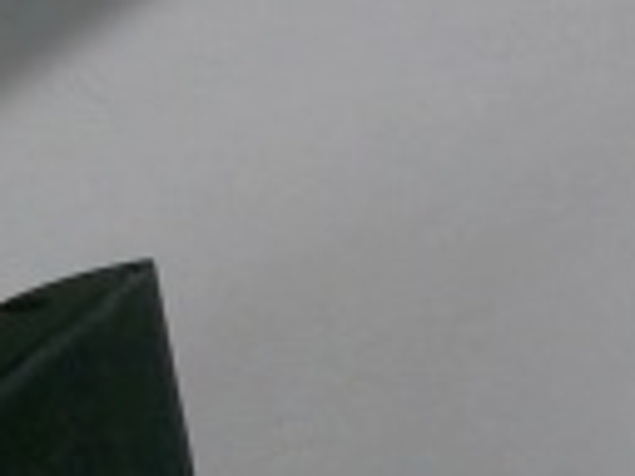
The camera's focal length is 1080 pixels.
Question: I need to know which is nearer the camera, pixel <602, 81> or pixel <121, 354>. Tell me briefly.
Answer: Pixel <121, 354> is closer.

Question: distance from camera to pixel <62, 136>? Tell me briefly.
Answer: Maybe 20.3 cm.

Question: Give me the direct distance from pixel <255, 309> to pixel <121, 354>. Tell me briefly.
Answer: Around 7.9 cm.

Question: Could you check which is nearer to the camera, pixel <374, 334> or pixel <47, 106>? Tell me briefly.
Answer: Pixel <374, 334> is in front.

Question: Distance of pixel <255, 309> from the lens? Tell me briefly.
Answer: Around 17.1 cm.

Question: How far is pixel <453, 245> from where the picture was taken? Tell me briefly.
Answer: The depth is 16.9 cm.

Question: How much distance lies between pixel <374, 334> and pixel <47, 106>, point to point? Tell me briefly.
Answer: Close to 7.9 cm.

